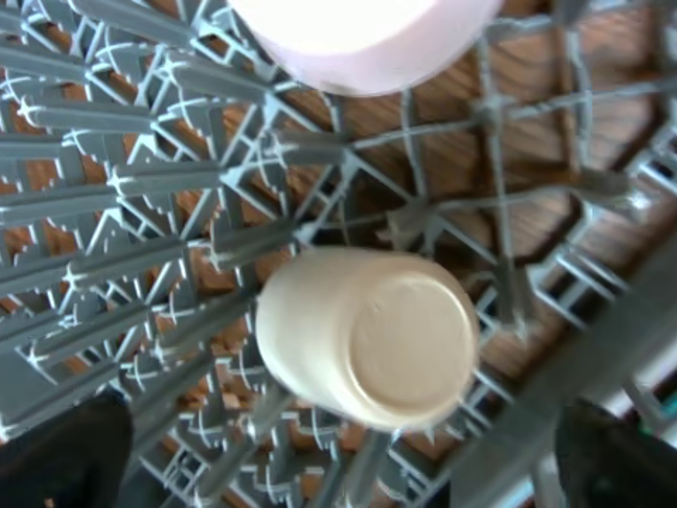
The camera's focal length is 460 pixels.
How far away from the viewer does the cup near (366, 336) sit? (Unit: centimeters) Estimated at 14.4 cm.
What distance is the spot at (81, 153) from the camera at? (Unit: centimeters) The spot at (81, 153) sits about 28.1 cm away.
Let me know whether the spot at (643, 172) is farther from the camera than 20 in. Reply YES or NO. NO
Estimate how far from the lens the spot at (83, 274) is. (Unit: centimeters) The depth is 22.6 cm.
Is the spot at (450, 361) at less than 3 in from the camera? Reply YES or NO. NO
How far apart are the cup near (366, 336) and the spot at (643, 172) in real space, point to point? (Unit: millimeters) approx 159 mm
